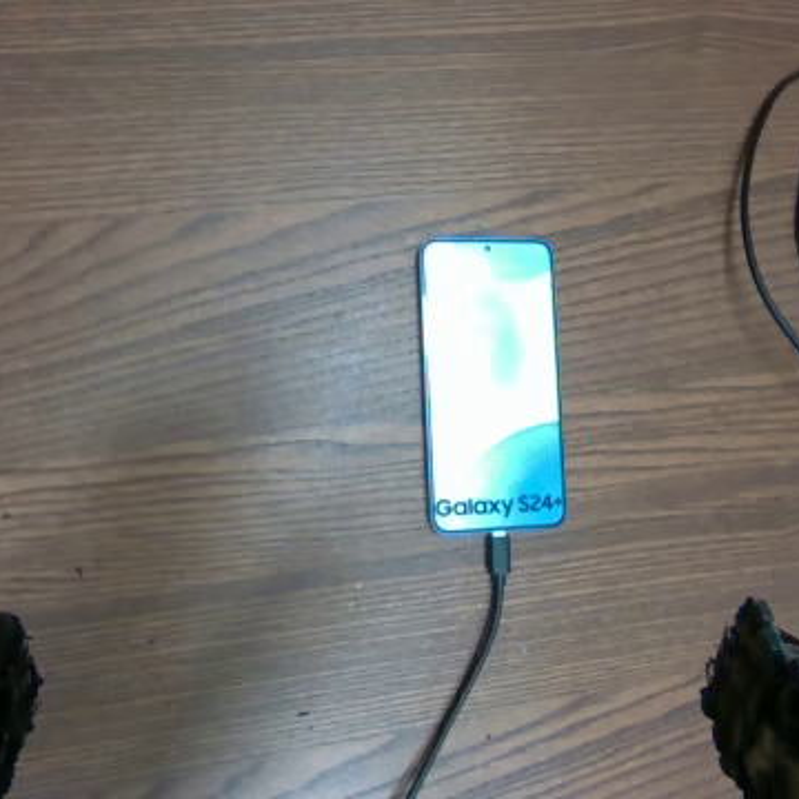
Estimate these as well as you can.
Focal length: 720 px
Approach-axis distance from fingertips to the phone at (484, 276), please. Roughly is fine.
32 cm.
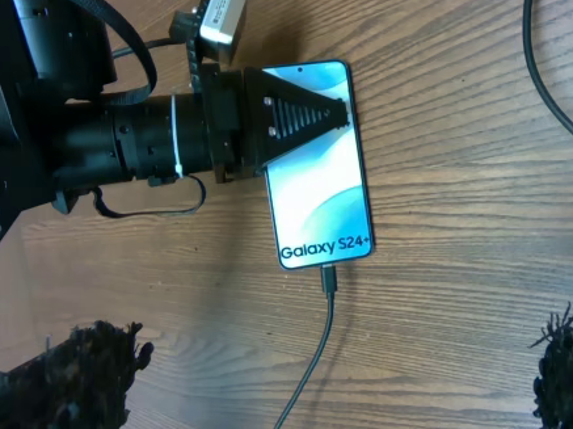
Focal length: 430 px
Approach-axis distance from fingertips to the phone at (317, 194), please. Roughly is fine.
24 cm.
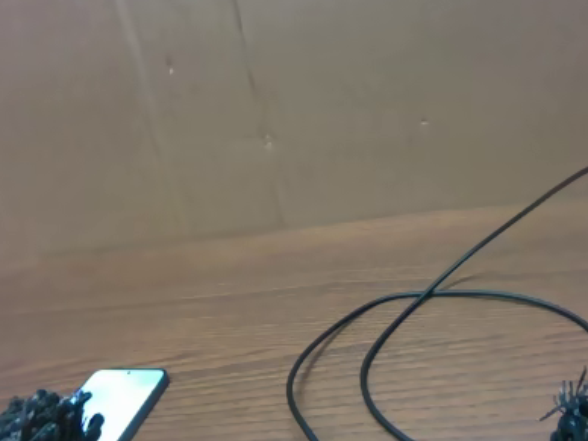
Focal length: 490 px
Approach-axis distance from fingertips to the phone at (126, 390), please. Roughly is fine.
24 cm.
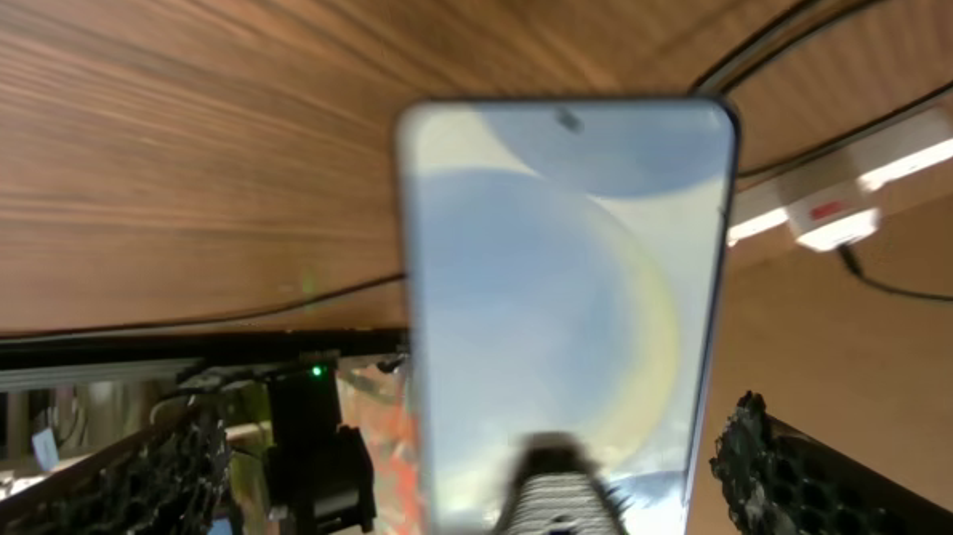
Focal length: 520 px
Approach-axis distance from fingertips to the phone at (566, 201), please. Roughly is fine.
4 cm.
